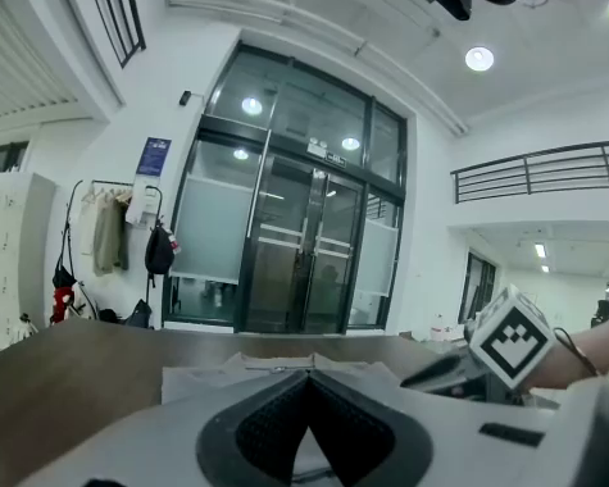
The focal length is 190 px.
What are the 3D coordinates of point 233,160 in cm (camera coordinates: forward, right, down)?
(240.2, -90.2, -109.2)

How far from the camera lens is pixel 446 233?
3453 mm

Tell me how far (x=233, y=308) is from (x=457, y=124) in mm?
5666

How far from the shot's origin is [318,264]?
2725mm

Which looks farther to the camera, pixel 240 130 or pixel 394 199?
pixel 394 199

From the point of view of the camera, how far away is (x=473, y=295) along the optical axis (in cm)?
438.6

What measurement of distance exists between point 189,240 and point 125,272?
81.1cm

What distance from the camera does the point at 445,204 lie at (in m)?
3.477

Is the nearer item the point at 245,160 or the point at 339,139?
the point at 245,160

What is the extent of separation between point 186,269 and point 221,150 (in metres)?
1.575

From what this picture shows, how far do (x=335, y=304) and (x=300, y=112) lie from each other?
3.014 metres

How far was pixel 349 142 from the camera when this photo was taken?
3.115 m

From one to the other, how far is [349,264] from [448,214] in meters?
2.476

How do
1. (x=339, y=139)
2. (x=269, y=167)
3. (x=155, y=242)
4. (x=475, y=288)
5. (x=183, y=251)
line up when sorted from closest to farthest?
(x=155, y=242)
(x=183, y=251)
(x=269, y=167)
(x=339, y=139)
(x=475, y=288)

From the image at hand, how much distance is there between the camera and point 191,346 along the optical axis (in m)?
0.390

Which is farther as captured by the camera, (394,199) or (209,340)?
(394,199)

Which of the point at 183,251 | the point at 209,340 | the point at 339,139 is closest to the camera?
the point at 209,340

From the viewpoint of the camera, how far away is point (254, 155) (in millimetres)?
2503

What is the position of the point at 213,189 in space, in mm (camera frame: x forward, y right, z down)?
(2293, -1122, -702)

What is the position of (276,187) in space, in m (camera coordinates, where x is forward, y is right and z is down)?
(2.554, -0.369, -0.744)

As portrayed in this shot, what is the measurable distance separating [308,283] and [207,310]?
140.4cm

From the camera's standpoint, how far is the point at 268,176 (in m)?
2.525

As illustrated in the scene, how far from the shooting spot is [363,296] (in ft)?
10.014
